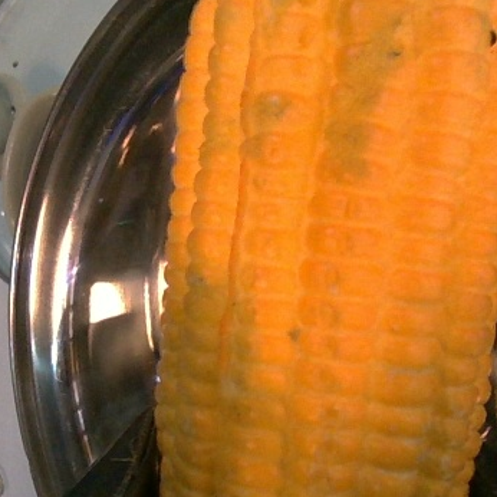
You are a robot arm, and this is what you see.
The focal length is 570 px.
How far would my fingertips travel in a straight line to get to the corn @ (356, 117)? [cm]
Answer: 5.6 centimetres
